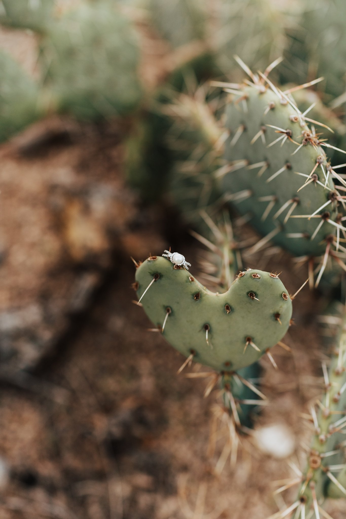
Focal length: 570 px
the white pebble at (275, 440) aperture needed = 1.5 inches
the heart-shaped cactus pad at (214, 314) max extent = 3.4 inches
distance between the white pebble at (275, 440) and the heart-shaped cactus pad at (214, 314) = 9.5 inches
